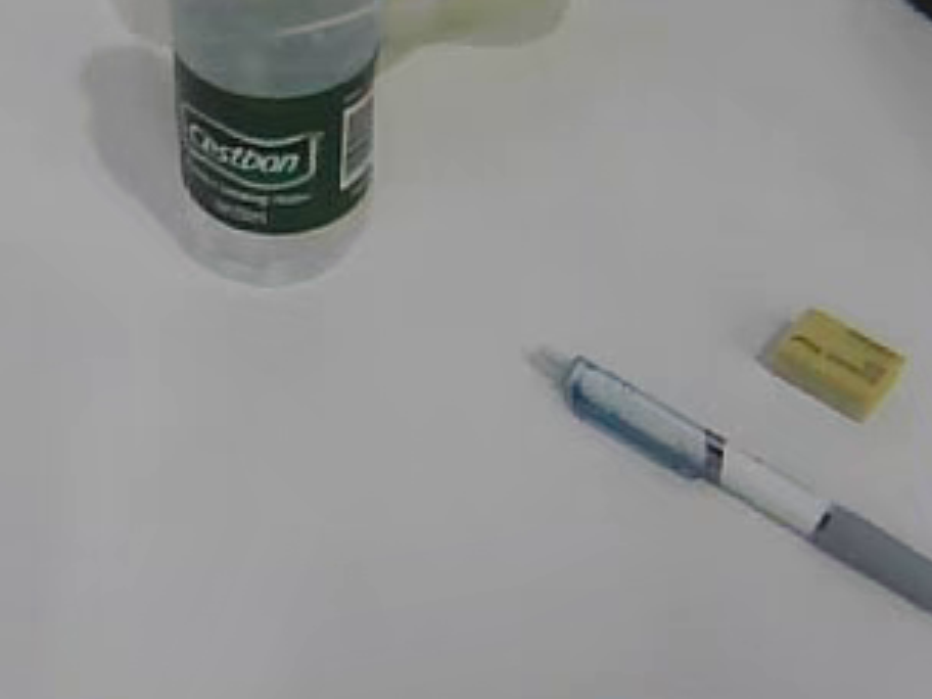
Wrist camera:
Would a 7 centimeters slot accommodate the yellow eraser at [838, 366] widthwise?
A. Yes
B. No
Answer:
A.
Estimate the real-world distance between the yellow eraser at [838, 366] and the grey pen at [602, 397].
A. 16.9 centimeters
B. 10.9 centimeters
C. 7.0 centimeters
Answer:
C.
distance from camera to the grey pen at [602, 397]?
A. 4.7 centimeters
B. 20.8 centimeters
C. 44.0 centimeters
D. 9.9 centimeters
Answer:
C.
